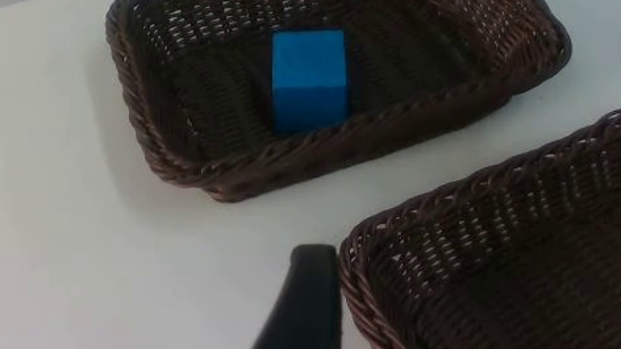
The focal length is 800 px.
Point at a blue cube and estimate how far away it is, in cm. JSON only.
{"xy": [308, 58], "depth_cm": 54.1}
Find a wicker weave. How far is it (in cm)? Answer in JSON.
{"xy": [447, 34], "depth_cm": 62.5}
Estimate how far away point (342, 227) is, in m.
0.529
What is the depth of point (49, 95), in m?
0.627
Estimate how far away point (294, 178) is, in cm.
53.9
